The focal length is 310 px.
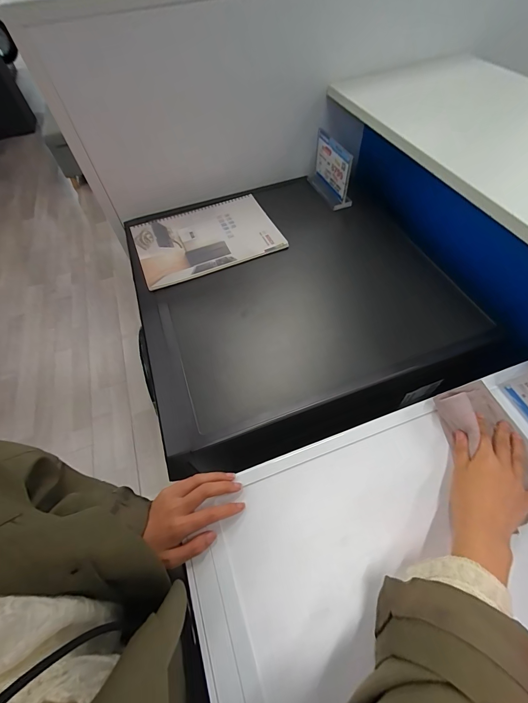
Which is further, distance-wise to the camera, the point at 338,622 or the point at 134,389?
the point at 134,389

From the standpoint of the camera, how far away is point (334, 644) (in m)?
0.305

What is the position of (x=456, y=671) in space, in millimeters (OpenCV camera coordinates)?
(132, 220, 209)

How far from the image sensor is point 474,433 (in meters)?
0.373

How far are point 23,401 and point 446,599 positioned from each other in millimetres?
2251

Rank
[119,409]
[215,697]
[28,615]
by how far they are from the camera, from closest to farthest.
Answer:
[28,615] < [215,697] < [119,409]

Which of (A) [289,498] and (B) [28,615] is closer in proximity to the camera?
(B) [28,615]

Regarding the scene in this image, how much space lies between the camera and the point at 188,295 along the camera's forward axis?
607mm

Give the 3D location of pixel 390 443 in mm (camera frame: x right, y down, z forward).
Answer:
(170, 123, 409)

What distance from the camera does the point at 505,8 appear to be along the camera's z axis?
81.8 cm

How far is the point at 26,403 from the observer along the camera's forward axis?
5.983 feet

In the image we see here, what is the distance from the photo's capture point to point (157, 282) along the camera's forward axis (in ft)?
1.949

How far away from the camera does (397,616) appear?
25.9 centimetres

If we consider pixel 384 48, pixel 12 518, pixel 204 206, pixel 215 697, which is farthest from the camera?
pixel 384 48

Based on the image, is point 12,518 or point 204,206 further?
point 204,206

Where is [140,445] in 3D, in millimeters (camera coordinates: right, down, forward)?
(-610, 466, 1509)

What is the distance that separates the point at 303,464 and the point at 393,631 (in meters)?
0.177

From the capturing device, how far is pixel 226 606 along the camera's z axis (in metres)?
0.327

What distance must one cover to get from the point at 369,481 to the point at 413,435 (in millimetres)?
90

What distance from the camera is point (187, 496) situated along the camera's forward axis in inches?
14.14

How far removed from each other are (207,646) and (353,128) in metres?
1.000

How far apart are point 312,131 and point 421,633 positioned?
0.947m

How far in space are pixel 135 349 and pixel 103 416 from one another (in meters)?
0.463
